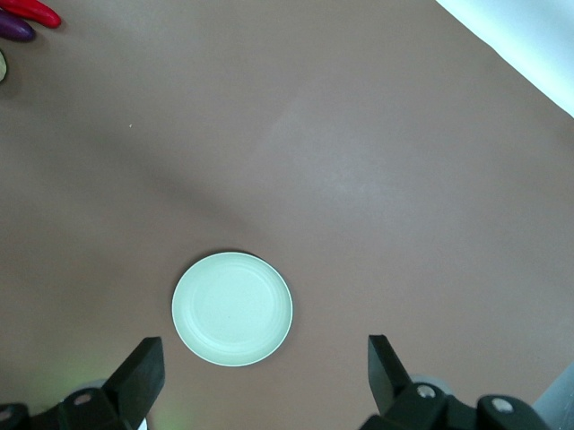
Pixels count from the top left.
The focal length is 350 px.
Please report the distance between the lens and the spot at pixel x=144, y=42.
about 0.599 metres
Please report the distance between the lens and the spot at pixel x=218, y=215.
about 0.643 metres
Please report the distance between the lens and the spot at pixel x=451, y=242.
about 0.656 metres
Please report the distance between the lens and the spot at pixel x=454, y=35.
about 0.604 metres
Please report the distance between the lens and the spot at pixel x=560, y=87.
about 0.618 metres
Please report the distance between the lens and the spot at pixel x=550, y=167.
about 0.639 metres
